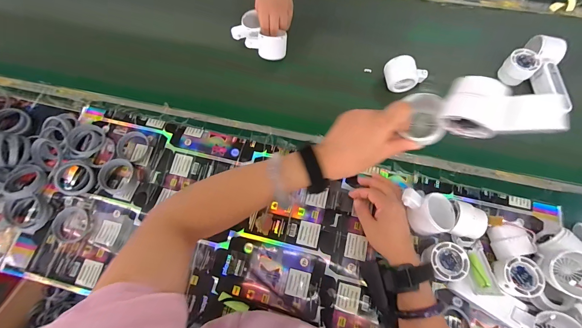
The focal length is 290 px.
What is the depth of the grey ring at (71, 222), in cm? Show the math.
Edges: (52, 225), (92, 225)
Physical size ≈ 7.0 cm
Size in the image = 92 - 52 = 40 px
Depth = focal length · physical size / size in the image = 290 · 7.0 / 40 = 50.8 cm
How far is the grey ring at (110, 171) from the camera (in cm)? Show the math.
Edges: (126, 159), (104, 190)
Physical size ≈ 6.9 cm
Size in the image = √((126 - 104)² + (190 - 159)²) = 38 px
Depth = focal length · physical size / size in the image = 290 · 6.9 / 38 = 52.7 cm
